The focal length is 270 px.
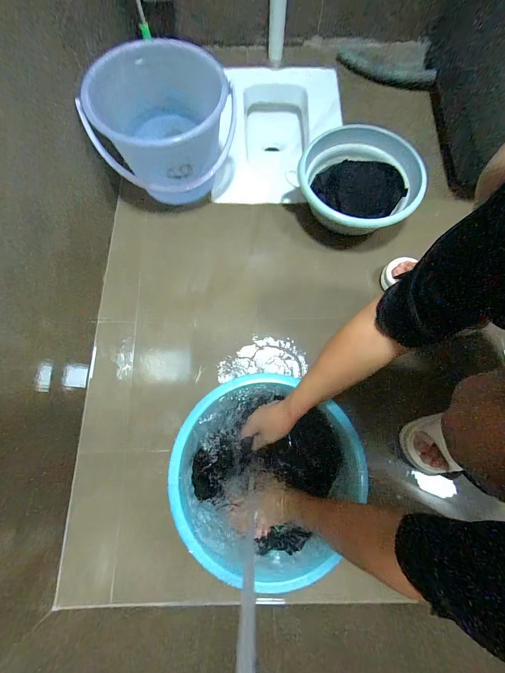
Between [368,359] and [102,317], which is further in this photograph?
[102,317]

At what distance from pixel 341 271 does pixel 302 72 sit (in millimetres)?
697

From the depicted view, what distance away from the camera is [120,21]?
2.620ft

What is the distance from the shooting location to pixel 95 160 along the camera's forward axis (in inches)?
25.16

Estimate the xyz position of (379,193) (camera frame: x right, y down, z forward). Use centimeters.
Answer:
(34.5, -38.8, 72.5)

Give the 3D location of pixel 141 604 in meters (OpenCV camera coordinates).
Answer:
(-0.213, 0.515, 0.513)

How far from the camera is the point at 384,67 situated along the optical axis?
0.837 m

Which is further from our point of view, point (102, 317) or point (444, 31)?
point (444, 31)

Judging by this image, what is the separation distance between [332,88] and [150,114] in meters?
0.654

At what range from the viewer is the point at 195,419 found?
49.8 cm

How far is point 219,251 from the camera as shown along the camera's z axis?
746 mm

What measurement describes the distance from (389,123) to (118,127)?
0.883 metres

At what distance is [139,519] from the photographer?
583 millimetres

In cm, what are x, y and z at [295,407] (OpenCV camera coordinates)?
(6.9, 11.4, 42.7)

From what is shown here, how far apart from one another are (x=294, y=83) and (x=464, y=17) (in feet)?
1.555

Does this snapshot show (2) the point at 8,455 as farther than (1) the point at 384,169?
No

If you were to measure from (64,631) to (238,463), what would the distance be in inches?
15.52

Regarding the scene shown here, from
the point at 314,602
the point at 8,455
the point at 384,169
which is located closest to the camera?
the point at 314,602

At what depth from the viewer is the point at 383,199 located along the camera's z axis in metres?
0.727

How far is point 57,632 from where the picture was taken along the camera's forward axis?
1.468 ft

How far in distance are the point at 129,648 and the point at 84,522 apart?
0.226 metres

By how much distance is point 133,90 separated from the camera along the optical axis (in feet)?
2.031

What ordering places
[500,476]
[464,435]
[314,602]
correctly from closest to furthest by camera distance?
[500,476] < [464,435] < [314,602]
